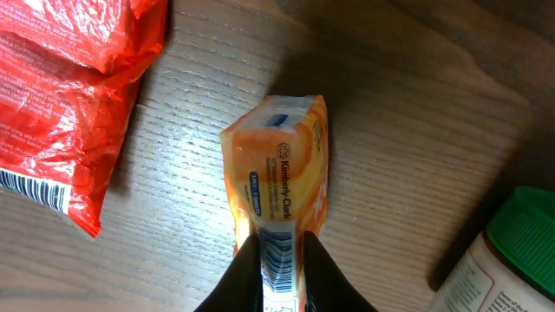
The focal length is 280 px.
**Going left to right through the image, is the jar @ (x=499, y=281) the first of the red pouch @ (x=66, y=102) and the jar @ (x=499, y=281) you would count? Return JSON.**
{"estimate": "no"}

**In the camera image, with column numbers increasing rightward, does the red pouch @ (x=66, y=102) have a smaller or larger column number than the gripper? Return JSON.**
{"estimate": "smaller"}

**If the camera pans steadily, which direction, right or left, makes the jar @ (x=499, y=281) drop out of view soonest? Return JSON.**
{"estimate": "left"}

